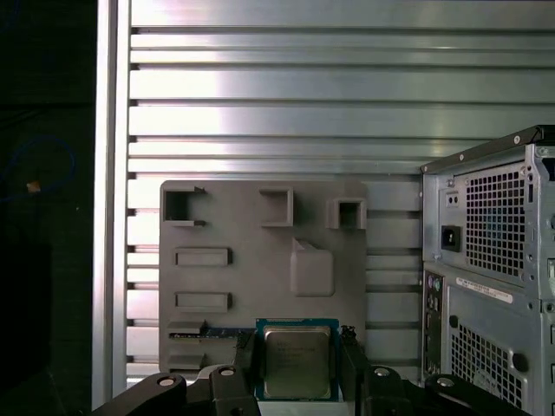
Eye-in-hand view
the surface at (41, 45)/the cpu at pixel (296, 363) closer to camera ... cpu at pixel (296, 363)
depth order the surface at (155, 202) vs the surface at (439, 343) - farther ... surface at (155, 202)
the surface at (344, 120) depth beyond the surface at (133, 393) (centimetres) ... 27.5
